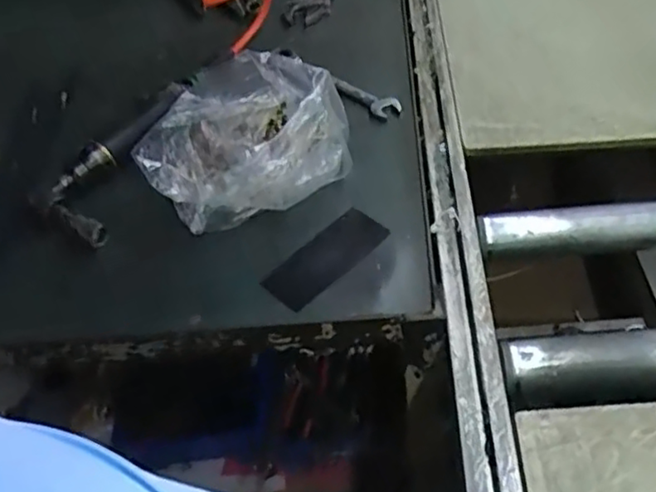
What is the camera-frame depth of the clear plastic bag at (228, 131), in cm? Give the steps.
Edges: (150, 184), (337, 91)
Real size parallel to the image plane ≈ 20.9 cm
Apparent size = √((337 − 150)² + (184 − 91)²) = 209 px
Focal length ≈ 660 px
Distance = focal length × real size ÷ apparent size = 660 × 20.9 ÷ 209 = 66.0 cm
